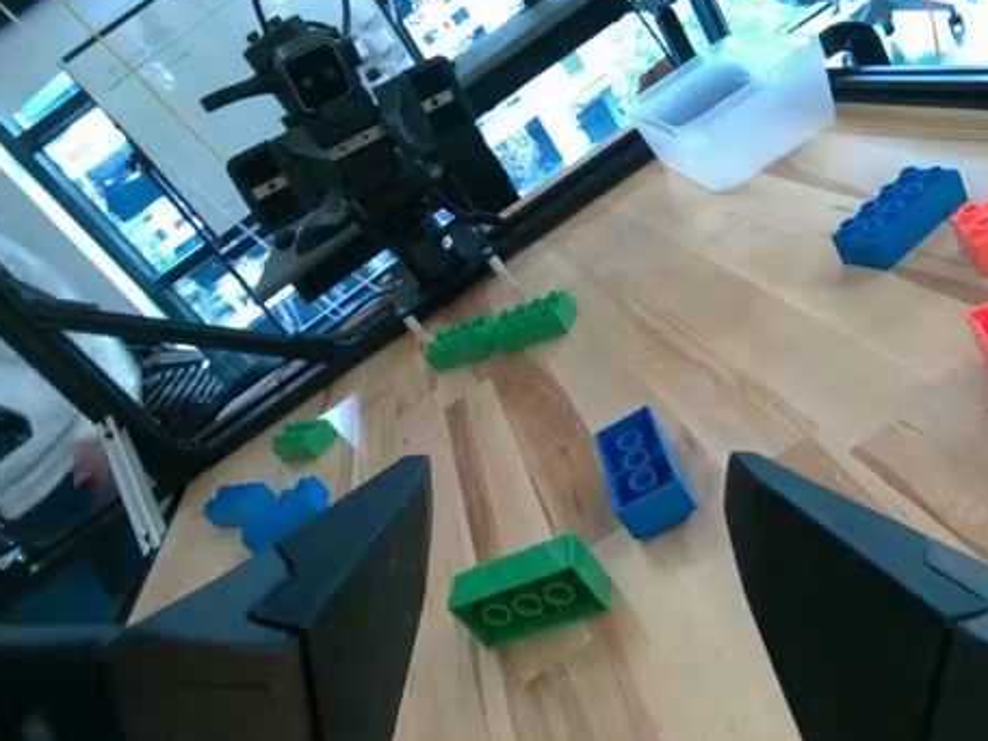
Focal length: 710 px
**Question:** Do the gripper's fingertips sit within 140 millimetres of the blue block near (919, 200), measured in a straight line? True or false?
**Answer:** False

**Question:** The blue block near (919, 200) stays put; if you carried the green block near (542, 588) there, would you move it right or left across the image?
**Answer:** Right

**Question:** Assuming the green block near (542, 588) stays put, should the blue block near (919, 200) be carried down or up in the picture to reach it?
**Answer:** Down

